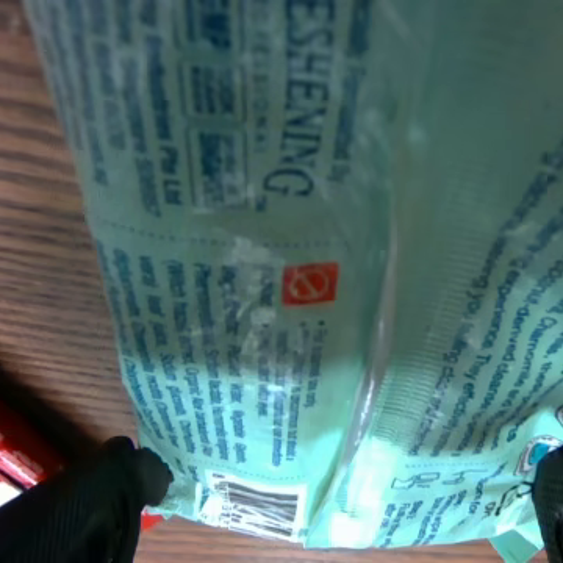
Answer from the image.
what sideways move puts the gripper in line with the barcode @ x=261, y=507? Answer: Left by 0.015 m.
